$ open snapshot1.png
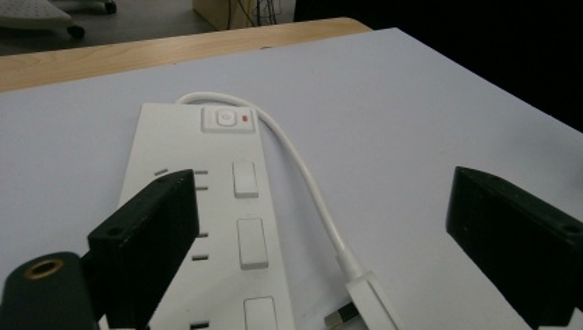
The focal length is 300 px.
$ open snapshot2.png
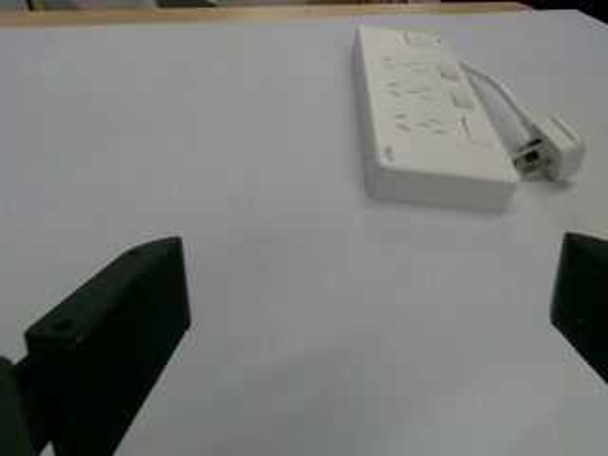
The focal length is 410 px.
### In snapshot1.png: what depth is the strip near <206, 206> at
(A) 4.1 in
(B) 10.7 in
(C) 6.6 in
C

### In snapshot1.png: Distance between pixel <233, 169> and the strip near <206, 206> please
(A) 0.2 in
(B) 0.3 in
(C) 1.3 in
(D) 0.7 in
C

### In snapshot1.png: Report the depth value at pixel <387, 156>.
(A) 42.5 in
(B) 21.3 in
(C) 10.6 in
C

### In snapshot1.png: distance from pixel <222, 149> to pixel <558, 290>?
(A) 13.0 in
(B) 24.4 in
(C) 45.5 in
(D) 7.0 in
D

